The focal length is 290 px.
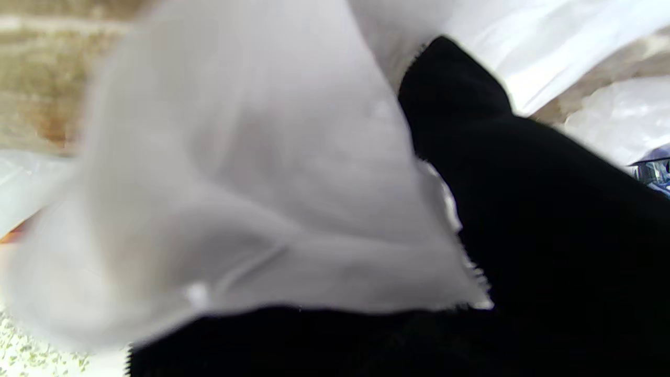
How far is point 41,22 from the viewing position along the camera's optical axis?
2.97 inches

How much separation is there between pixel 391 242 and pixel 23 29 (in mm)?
124

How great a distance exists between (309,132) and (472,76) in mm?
51

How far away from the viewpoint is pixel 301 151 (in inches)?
3.62

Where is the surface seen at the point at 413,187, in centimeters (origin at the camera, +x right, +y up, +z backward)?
(2.9, 0.0, -9.4)

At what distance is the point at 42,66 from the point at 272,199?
90mm

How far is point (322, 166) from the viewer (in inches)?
3.67

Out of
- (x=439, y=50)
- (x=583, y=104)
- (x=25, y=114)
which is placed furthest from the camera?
(x=583, y=104)

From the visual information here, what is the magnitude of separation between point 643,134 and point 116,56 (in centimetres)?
28.6

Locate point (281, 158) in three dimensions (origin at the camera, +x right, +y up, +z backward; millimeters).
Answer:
(-14, 9, -92)

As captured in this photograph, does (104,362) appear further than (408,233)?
Yes

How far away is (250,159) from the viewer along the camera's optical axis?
0.304ft

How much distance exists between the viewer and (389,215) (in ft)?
0.316

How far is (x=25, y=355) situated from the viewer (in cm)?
40.6

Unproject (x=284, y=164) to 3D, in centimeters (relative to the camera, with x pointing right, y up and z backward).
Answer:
(-1.3, 0.7, -9.3)

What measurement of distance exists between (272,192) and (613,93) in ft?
0.647

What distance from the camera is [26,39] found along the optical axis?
0.266 ft

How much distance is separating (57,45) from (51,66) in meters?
0.016

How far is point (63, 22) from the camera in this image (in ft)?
0.249

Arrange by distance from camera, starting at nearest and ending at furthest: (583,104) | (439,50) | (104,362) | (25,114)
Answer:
(439,50) < (25,114) < (583,104) < (104,362)

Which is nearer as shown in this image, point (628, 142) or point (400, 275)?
point (400, 275)

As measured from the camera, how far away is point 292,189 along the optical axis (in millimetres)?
94

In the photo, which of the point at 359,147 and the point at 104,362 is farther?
the point at 104,362
